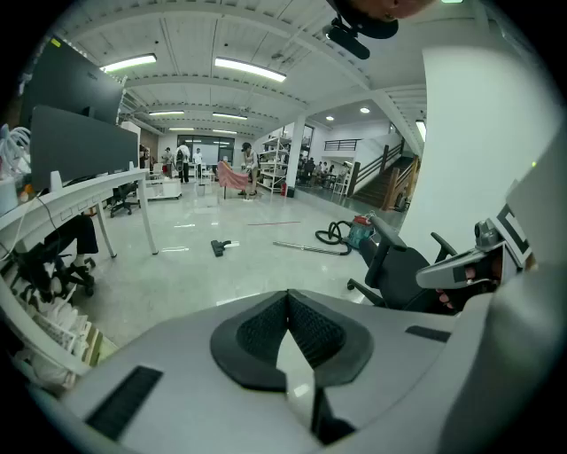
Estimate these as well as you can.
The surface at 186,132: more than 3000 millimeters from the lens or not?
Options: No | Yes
Yes
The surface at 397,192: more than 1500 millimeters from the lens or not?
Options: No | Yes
Yes
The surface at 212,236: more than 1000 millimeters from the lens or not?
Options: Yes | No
Yes
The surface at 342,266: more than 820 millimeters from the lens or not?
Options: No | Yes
Yes
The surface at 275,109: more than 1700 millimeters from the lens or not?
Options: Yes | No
Yes
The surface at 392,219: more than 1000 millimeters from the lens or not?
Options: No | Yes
Yes
